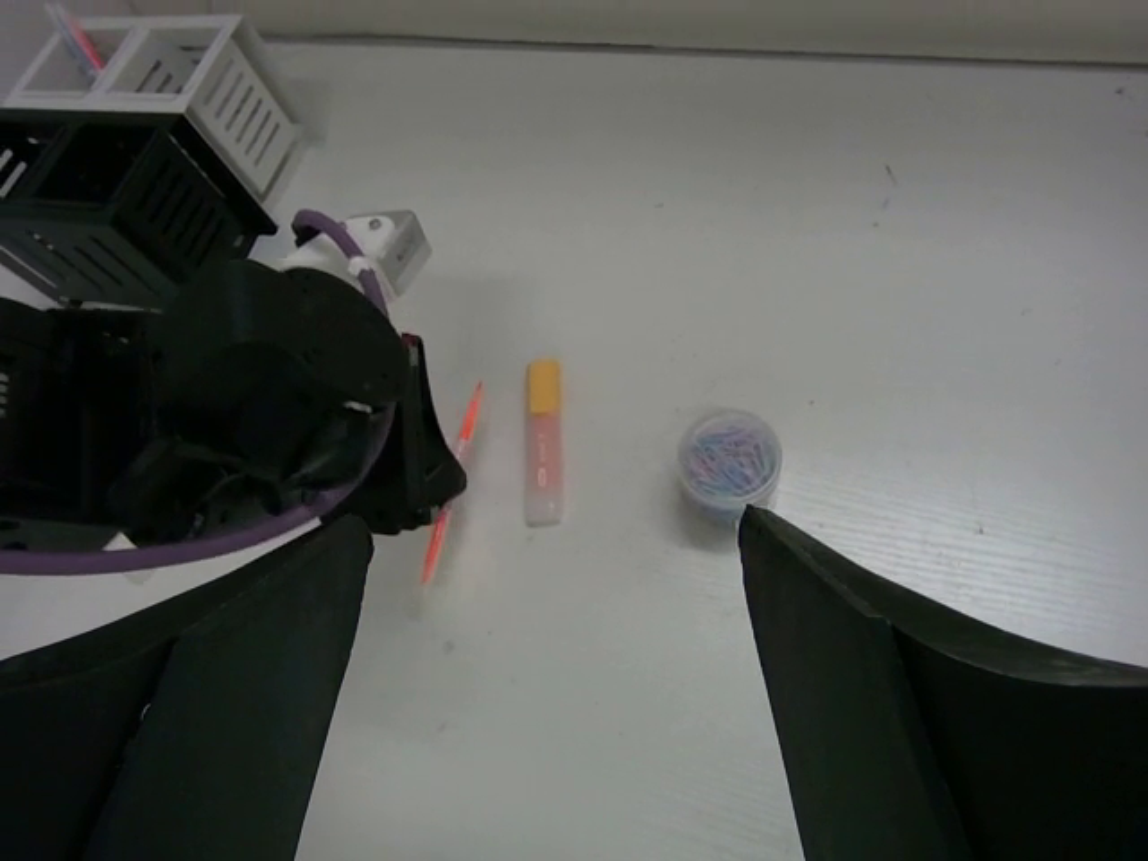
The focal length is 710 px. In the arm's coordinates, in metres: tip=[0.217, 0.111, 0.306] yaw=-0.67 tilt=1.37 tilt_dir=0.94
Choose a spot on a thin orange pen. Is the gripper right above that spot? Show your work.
Thin orange pen: pixel (476, 399)
Spot straight below the gripper: (670, 708)
Offset right in the picture ≈ -0.125 m
Offset up in the picture ≈ 0.212 m
Picture right, in the arm's axes = (cos(yaw), sin(yaw)) = (cos(-0.67), sin(-0.67)) = (0.784, -0.621)
Picture up, in the arm's axes = (-sin(yaw), cos(yaw)) = (0.621, 0.784)
Move = offset right × picture right + offset up × picture up = -0.125 × (0.784, -0.621) + 0.212 × (0.621, 0.784) = (0.034, 0.244) m
Target = tip + move = (0.217, 0.111) + (0.034, 0.244) = (0.251, 0.355) m
Length of the move = √(0.034² + 0.244²) = 0.246 m
Lined up (within 0.02 m)? 0.246 ≥ 0.02, so no
